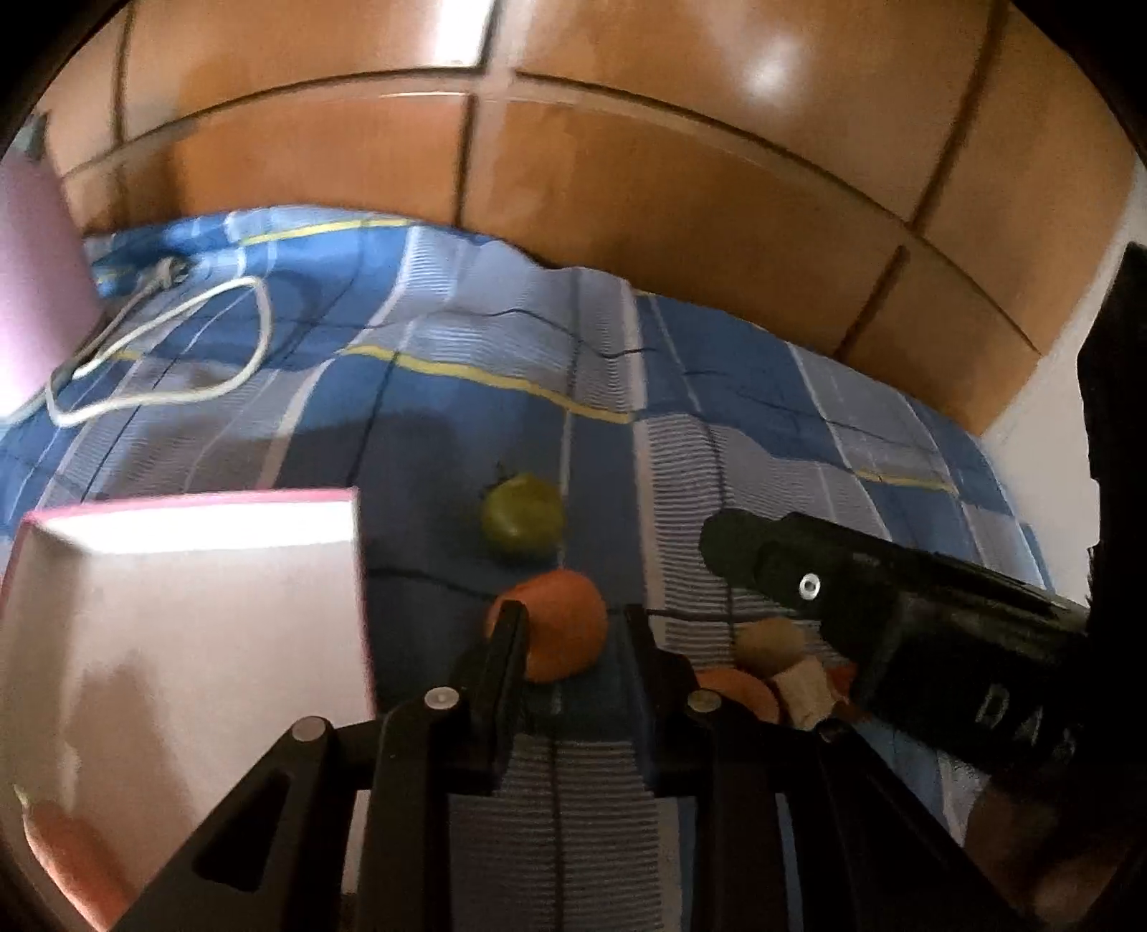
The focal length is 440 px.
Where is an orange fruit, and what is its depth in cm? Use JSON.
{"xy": [563, 631], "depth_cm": 13.7}
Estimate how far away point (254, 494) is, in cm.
12.4
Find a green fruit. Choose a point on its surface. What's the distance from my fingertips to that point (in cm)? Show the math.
Where the fingertips would meet: at (568, 614), depth ~ 13.1 cm
Green fruit: at (522, 515), depth ~ 15.8 cm
Forward = object depth - fingertip depth = 15.8 - 13.1 = 2.7 cm
Right of the fingertips ~ -1.7 cm
Down from the fingertips ~ -2.9 cm
Distance = sqrt(forward**2 + right**2 + down**2) = sqrt(2.7**2 + (-1.7)**2 + (-2.9)**2) = 4.3 cm
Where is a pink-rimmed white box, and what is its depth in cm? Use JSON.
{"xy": [194, 502], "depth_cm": 11.7}
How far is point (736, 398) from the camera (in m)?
0.261
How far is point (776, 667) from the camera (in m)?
0.147
